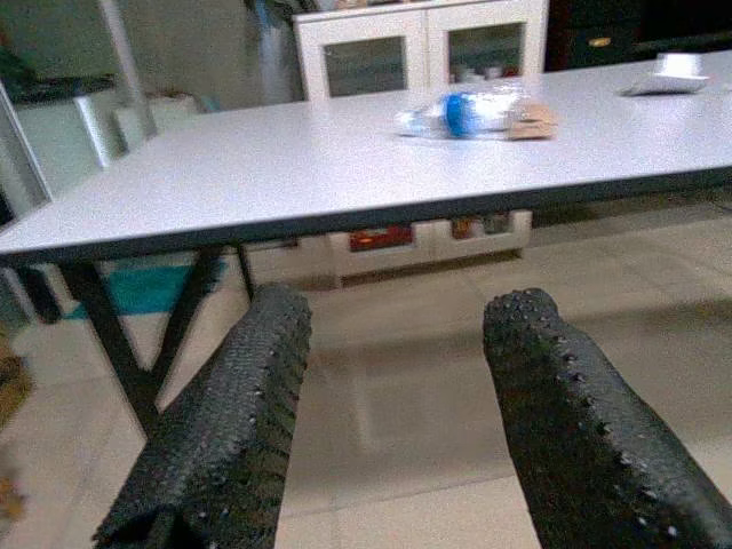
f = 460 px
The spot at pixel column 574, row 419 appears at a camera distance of 6.6 cm.
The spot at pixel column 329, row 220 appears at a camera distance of 42.5 cm.
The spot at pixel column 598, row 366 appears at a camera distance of 7.1 cm.
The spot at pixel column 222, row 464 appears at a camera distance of 5.8 cm.
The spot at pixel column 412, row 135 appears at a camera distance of 61.1 cm.
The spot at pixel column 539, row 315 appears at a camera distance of 8.8 cm.
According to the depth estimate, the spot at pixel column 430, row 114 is 61.1 cm from the camera.
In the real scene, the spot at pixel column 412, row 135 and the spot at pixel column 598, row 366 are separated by 57.3 cm, point to point.
